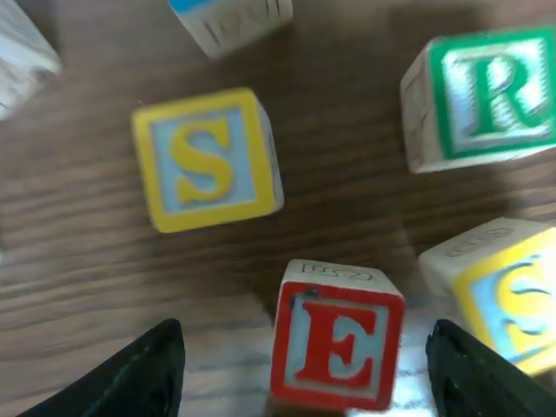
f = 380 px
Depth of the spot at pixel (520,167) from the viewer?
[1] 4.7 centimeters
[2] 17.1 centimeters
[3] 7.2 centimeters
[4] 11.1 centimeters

[4] 11.1 centimeters

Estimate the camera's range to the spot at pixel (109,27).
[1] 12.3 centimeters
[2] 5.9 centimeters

[1] 12.3 centimeters

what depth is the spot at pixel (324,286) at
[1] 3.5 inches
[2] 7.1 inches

[1] 3.5 inches

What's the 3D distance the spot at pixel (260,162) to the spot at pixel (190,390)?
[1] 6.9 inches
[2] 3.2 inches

[2] 3.2 inches

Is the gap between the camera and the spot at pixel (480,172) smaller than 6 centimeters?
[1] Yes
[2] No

[2] No

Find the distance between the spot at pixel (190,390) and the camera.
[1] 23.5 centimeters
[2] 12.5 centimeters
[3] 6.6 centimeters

[2] 12.5 centimeters

